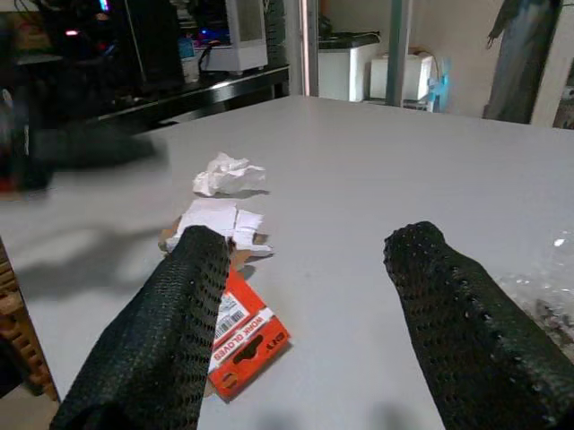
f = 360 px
In this image, the depth of pixel (118,269) is roughly three hundred fourteen millimetres.
Pixel (42,279) is at a depth of three hundred fourteen millimetres.
Relative to the camera, pixel (194,244) sits at a depth of eighty-six millimetres.
The real-world distance between pixel (179,81) and pixel (214,410) is approximately one thousand twenty-one millimetres.
Pixel (288,225) lies at roughly three hundred sixty-four millimetres from the camera.
Pixel (214,410) has a depth from the camera of one hundred ninety-two millimetres.
The camera depth at pixel (179,81) is one thousand fifty-two millimetres.
